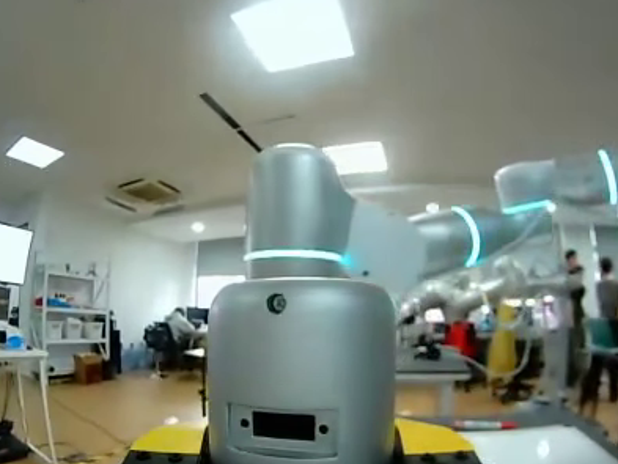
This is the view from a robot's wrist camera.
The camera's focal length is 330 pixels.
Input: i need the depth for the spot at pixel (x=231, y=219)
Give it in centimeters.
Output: Around 498.2 cm.
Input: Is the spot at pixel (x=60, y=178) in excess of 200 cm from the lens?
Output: Yes.
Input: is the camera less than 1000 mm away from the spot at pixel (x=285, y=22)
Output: No.
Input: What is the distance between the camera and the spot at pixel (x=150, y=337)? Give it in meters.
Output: Around 4.454 m.
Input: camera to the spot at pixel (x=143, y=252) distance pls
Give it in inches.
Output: Around 199.5 in.
